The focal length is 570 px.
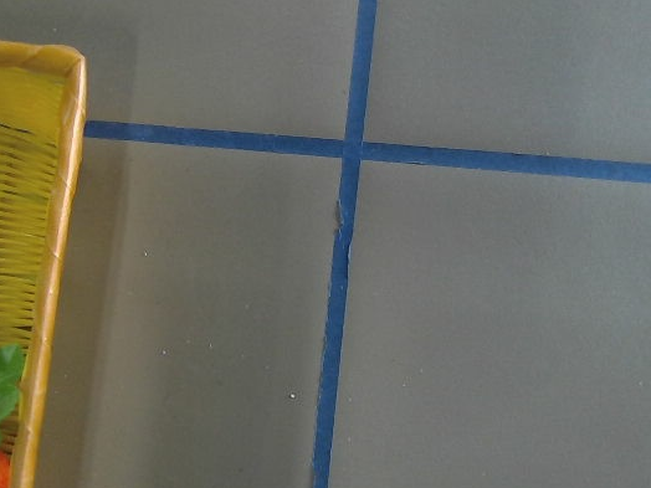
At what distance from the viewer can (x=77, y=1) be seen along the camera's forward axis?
331 millimetres

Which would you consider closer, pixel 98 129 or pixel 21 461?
pixel 21 461

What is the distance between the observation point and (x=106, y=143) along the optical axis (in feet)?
1.085

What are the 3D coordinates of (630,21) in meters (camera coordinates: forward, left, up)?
(0.311, -0.165, 0.120)

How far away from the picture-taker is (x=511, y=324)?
0.319 metres

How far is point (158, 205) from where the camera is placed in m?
0.330

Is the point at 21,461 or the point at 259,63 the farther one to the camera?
the point at 259,63

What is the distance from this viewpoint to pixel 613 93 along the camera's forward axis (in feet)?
1.025

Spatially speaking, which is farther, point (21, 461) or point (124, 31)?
point (124, 31)

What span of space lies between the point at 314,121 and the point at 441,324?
0.441 ft

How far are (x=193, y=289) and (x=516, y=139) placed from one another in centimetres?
20.0

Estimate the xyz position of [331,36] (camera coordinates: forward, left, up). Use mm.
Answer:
(322, -3, 117)

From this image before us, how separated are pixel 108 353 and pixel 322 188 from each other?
0.515 feet

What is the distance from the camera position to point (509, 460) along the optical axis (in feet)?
1.052

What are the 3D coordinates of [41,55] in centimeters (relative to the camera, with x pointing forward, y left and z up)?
(26.6, 13.3, 8.9)

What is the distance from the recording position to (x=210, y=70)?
32.7 centimetres

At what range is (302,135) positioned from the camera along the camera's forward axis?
32.4 cm

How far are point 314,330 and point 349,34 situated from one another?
168 millimetres

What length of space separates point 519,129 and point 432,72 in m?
0.057

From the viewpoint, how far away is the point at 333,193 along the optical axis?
32.4 cm

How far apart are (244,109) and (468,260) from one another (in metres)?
0.152
